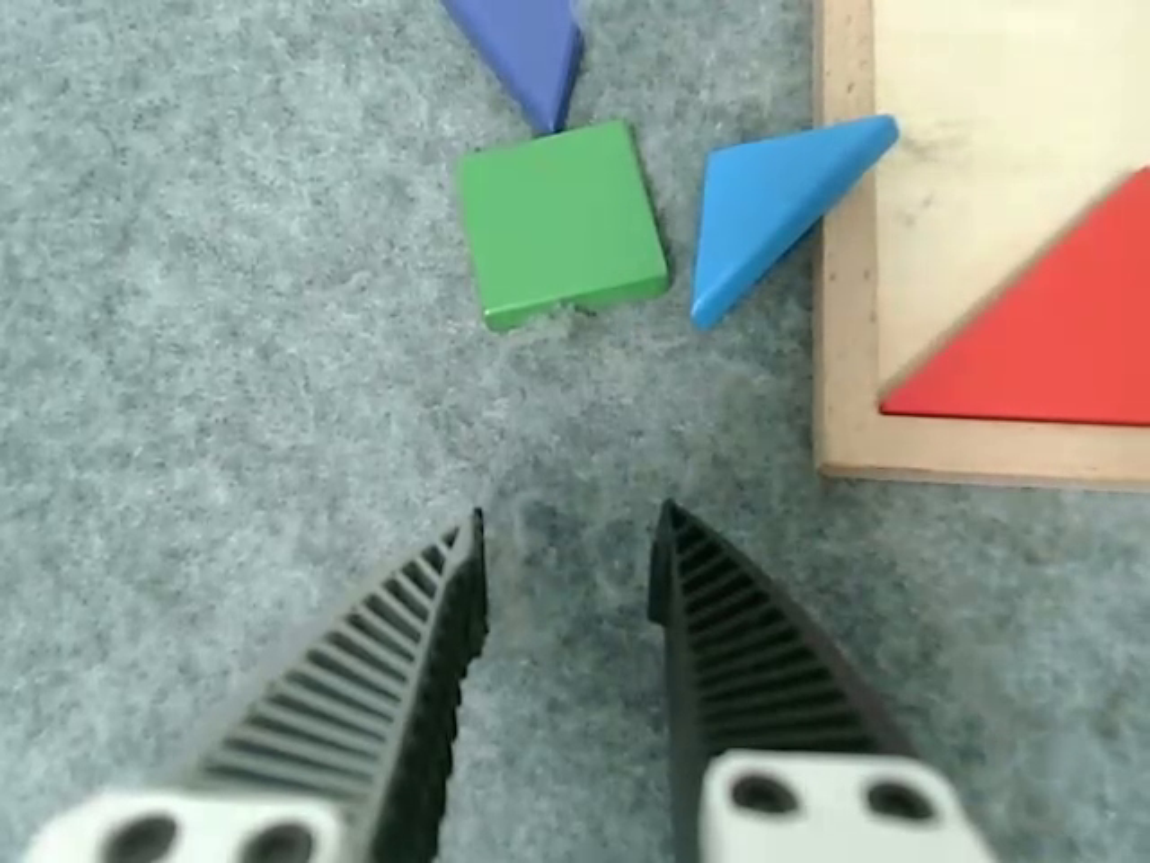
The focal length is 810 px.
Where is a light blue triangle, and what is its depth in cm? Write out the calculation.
Pixel: (778, 209)
Endpoints: (723, 148), (806, 233)
Span in the image = √((806 − 723)² + (233 − 148)²) = 119 px
Physical span ≈ 2.3 cm
Distance from the camera = focal length × physical span ÷ span in the image = 810 × 2.3 ÷ 119 = 15.7 cm
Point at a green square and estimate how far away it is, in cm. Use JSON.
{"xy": [559, 220], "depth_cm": 15.4}
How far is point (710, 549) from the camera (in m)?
0.119
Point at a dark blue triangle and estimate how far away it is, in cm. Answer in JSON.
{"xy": [521, 47], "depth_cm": 16.4}
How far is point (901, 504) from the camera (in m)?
0.148
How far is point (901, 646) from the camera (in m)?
0.142
